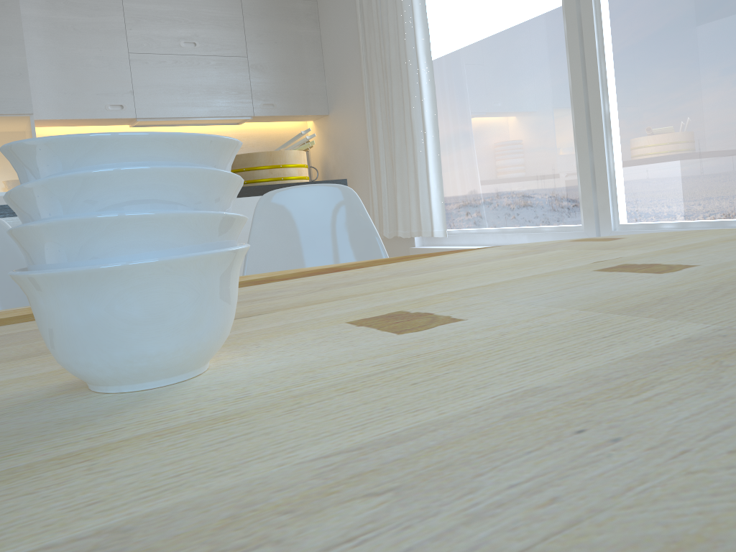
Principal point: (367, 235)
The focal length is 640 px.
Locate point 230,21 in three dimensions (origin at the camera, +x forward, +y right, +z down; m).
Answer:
(4.42, -0.96, -1.49)

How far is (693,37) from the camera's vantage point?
2.44 m

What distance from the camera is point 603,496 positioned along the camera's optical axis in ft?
0.66

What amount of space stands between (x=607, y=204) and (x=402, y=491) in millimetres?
2813

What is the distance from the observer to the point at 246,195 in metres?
2.37

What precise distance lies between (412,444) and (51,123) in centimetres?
430

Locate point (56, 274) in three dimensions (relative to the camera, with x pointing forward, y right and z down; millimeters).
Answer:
(357, -175, 22)

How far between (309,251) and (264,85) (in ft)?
10.4

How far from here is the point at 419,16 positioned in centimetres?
365

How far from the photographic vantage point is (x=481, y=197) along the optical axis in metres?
3.58

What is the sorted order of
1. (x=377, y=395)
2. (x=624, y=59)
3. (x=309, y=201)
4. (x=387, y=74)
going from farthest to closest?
1. (x=387, y=74)
2. (x=624, y=59)
3. (x=309, y=201)
4. (x=377, y=395)

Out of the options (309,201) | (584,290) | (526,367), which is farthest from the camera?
(309,201)

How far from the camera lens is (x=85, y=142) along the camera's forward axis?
357 mm

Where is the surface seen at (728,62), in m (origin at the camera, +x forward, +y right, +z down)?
(2.34, 1.32, -0.64)

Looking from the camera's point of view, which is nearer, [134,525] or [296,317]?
[134,525]

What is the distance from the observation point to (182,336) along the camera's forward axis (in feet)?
1.27

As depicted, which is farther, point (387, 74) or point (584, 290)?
point (387, 74)

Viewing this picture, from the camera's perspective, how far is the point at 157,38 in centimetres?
416

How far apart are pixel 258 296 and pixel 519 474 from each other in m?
0.62

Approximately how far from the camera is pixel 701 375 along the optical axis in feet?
1.02

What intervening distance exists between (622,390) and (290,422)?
0.16m

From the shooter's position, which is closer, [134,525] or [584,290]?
[134,525]

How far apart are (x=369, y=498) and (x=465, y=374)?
0.15 meters
